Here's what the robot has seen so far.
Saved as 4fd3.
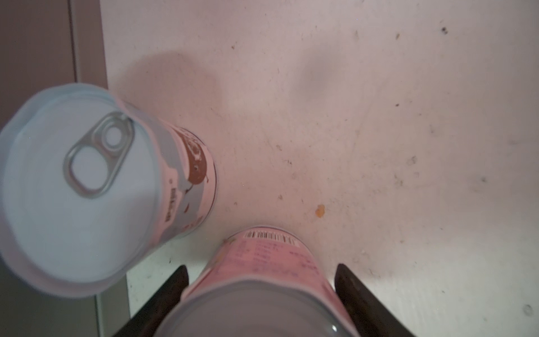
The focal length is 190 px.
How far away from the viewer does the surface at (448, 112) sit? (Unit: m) Depth: 0.117 m.
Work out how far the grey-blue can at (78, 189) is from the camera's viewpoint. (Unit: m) I'd estimate 0.074 m.
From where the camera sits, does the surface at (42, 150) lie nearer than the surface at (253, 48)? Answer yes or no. yes
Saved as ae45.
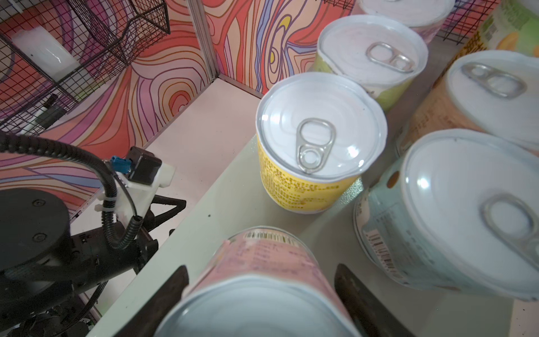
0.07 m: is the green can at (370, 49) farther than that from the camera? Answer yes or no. yes
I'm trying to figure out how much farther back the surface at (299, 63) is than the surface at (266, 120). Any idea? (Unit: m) 0.429 m more distance.
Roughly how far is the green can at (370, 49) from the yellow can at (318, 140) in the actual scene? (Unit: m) The distance is about 0.087 m.
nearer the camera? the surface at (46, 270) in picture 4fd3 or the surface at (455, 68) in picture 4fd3 That would be the surface at (46, 270) in picture 4fd3.
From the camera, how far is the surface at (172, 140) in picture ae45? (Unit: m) The depth is 0.629 m.
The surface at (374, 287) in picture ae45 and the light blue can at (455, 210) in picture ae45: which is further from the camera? The surface at (374, 287) in picture ae45 is further away.
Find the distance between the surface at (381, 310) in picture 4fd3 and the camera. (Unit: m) Estimated at 0.064 m.
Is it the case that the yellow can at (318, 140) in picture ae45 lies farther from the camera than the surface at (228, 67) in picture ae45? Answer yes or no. no
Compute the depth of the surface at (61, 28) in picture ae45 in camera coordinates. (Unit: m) Its depth is about 0.386 m.
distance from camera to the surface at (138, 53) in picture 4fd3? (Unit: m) Estimated at 0.139 m.
